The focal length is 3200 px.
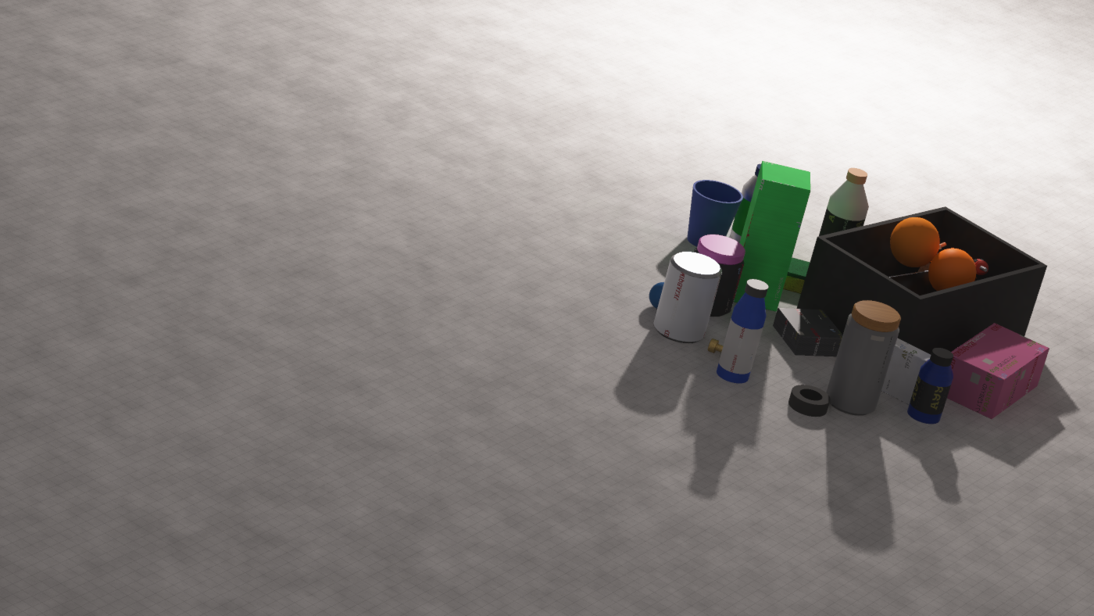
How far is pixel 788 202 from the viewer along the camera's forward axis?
14.967ft

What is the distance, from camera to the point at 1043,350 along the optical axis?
14.980 ft

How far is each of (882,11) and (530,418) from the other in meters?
1.965

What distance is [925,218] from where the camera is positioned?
4775 mm

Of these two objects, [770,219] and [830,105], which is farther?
[830,105]

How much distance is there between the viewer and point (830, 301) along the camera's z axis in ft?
15.127

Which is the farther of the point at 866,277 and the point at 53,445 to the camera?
the point at 866,277

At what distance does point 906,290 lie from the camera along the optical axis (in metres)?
4.509

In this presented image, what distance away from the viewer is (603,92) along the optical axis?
524.4 cm

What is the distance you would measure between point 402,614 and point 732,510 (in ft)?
1.871

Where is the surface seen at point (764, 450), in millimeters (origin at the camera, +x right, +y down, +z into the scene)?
(289, 189, 4243)

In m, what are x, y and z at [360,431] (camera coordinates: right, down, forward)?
(-0.236, 0.156, 4.048)

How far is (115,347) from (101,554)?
505mm

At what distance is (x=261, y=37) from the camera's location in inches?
201.99

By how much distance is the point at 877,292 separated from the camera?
4.545m

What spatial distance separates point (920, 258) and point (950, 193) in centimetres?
57.0

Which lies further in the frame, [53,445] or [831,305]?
[831,305]
